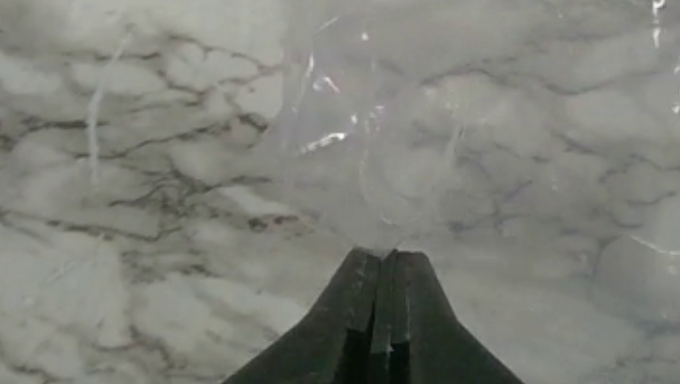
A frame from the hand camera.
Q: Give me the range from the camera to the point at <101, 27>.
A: 0.226 m
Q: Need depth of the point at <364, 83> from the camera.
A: 0.227 m
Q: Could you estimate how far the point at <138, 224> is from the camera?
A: 0.230 m
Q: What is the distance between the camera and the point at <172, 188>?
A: 0.230 m
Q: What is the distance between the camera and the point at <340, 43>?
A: 0.226 m
